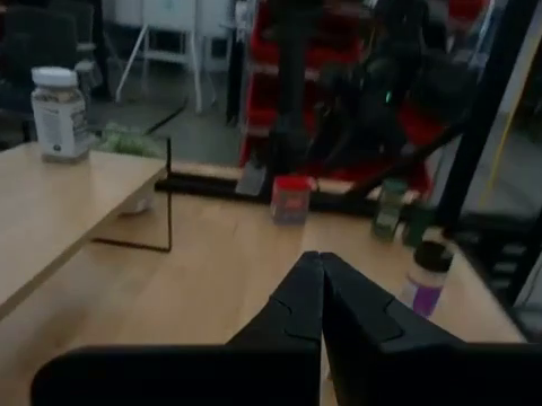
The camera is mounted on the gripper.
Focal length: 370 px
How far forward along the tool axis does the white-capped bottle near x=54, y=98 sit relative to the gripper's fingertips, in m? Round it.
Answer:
Around 0.33 metres.
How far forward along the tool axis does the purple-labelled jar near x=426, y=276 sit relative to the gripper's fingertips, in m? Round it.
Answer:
Around 0.29 metres.
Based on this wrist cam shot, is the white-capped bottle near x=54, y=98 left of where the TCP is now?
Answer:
Yes.
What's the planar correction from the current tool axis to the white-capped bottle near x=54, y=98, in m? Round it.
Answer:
Left: 0.28 metres, then up: 0.03 metres.
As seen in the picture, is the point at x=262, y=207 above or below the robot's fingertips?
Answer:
Above.
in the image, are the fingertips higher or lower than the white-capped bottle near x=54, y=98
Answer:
Lower.
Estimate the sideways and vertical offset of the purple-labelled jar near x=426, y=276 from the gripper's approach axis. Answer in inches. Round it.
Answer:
Right: 6 inches, then down: 7 inches.
